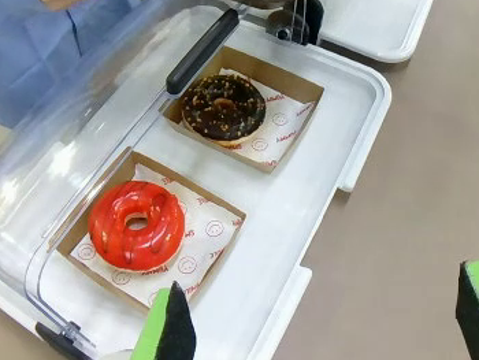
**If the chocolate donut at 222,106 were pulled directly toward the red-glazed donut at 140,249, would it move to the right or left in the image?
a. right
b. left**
b

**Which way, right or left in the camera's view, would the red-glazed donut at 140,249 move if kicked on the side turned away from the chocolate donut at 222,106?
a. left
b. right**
b

